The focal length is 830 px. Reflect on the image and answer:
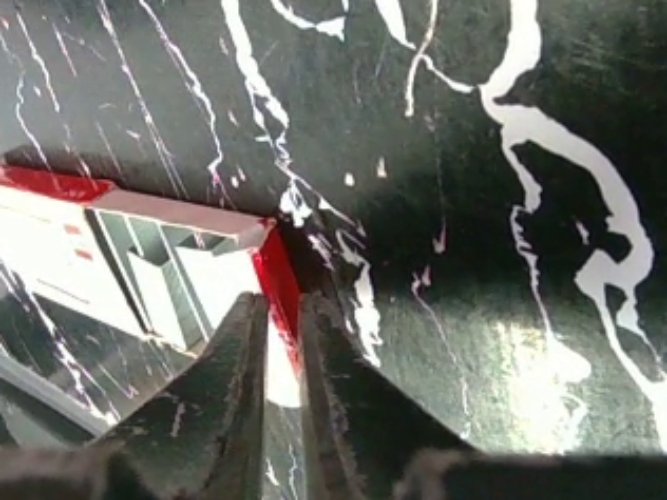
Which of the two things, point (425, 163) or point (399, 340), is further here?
point (399, 340)

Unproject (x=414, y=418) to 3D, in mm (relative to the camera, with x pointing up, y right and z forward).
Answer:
(-18, 9, 91)

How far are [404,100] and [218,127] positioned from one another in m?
0.047

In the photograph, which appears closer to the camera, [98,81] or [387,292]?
[387,292]

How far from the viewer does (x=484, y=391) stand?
0.461 ft

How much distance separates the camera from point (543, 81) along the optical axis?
0.099 meters

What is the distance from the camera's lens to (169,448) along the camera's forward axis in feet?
0.266

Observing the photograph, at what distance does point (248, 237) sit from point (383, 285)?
0.091ft

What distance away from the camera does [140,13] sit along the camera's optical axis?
14.7 cm

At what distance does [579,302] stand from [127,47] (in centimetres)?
9.6

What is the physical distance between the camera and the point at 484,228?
11.9cm

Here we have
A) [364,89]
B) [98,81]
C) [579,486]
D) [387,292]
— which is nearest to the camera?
[579,486]

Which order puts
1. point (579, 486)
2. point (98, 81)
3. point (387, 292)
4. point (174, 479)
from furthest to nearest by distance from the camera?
point (98, 81) → point (387, 292) → point (174, 479) → point (579, 486)

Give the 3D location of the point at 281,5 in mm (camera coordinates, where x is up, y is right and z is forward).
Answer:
(37, -8, 121)

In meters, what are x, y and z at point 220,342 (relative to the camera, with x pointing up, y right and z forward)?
(-0.013, -0.016, 0.119)

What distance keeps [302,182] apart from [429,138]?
0.032 metres

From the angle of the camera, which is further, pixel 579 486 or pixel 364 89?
pixel 364 89

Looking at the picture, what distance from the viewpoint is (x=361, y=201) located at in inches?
5.30

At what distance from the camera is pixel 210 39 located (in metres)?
0.138

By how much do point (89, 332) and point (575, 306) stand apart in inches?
7.47

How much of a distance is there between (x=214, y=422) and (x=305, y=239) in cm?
6.5

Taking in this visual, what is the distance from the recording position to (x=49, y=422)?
38.2 centimetres

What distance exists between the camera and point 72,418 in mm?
366
